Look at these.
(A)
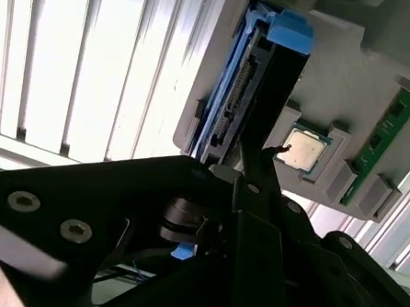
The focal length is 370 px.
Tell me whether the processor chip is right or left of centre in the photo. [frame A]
Right
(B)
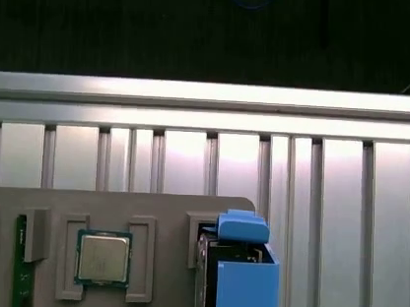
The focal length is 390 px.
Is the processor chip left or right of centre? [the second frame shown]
Left
